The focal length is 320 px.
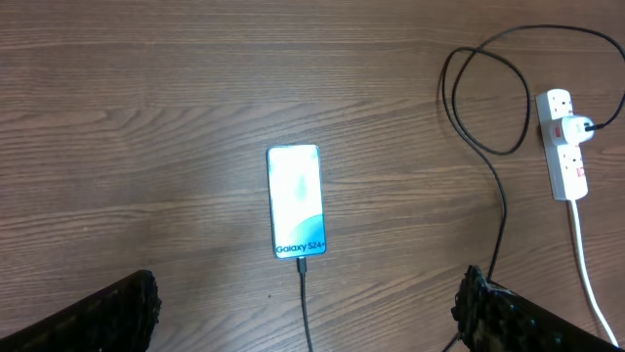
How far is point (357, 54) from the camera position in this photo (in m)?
0.51

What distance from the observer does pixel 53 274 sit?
373 mm

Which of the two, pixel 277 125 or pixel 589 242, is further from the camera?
pixel 589 242

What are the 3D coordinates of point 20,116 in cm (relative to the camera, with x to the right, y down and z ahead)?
(-35.1, -7.1, 37.6)

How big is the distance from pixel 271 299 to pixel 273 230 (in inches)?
3.79

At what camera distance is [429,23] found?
1.809 feet

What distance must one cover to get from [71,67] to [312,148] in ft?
1.06

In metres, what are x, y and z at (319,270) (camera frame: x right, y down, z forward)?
(0.009, 0.136, 0.463)

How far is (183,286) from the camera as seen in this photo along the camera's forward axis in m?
0.41

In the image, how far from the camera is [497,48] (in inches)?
23.26

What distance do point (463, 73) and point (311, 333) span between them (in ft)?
1.65

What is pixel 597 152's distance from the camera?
64.1 cm

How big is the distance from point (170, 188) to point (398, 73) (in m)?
0.39

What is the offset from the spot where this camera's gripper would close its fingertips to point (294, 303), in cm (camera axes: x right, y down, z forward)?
(-2.6, 14.6, 35.4)

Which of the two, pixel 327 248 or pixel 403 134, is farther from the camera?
pixel 403 134

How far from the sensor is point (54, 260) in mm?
374

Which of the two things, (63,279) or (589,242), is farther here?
(589,242)

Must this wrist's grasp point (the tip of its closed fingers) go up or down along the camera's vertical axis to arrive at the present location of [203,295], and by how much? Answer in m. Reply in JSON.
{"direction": "down", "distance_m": 0.123}

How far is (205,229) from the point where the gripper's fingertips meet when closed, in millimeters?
360

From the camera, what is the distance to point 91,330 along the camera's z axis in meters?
0.07

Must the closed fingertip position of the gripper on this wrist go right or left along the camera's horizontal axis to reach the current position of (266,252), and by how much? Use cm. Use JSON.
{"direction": "left", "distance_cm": 6.5}

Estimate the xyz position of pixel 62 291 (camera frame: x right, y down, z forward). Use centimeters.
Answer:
(-29.8, 13.7, 37.4)

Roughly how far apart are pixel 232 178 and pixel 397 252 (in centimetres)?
27.8

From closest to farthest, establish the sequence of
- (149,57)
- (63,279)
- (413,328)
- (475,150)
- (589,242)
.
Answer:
(63,279)
(149,57)
(413,328)
(475,150)
(589,242)

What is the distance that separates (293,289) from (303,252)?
5.5 centimetres

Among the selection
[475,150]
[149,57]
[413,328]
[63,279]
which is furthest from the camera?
[475,150]

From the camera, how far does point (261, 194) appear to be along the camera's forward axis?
0.45 metres
